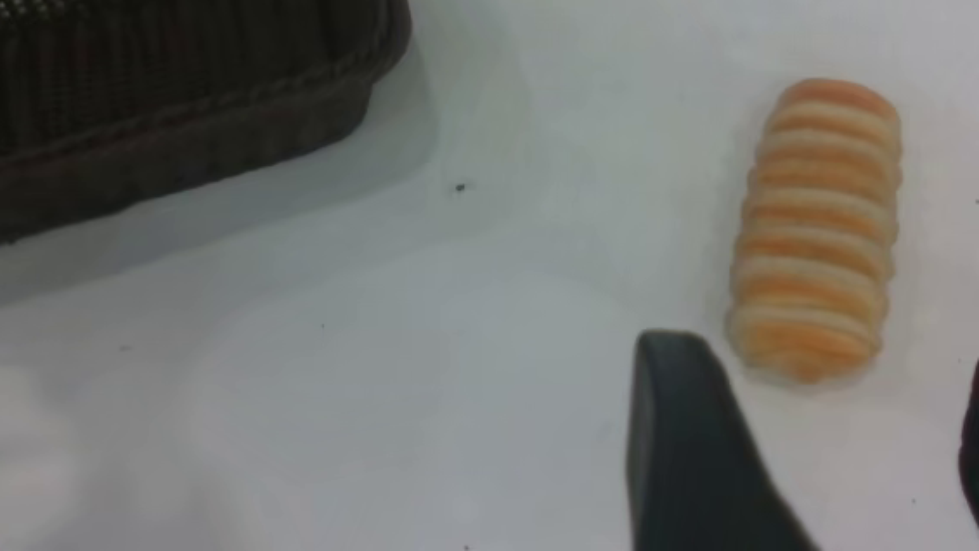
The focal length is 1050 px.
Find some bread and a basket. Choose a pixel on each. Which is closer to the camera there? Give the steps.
Bread: pixel (811, 264), depth: about 43.6 cm
Basket: pixel (125, 21), depth: about 59.6 cm
Depths: 43.6 < 59.6
Closer to the camera: bread
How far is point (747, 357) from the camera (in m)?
0.45
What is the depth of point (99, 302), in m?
0.52
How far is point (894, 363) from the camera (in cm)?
45.4
